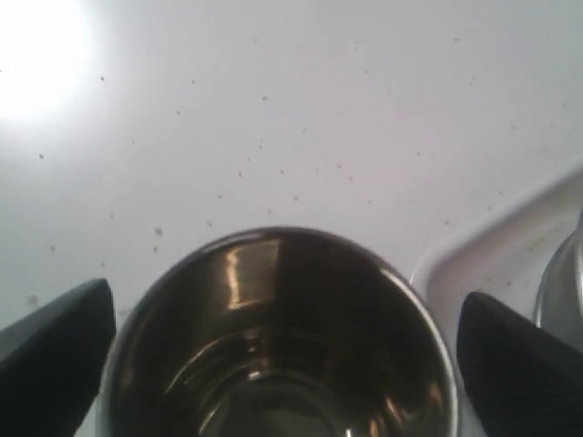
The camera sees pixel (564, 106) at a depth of 25.1 centimeters.
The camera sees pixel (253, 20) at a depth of 30.4 centimeters.
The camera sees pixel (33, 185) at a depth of 21.2 centimeters.
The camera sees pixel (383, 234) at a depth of 19.2 centimeters.
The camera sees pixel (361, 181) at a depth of 21.1 centimeters.
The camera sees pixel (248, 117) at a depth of 24.1 centimeters.
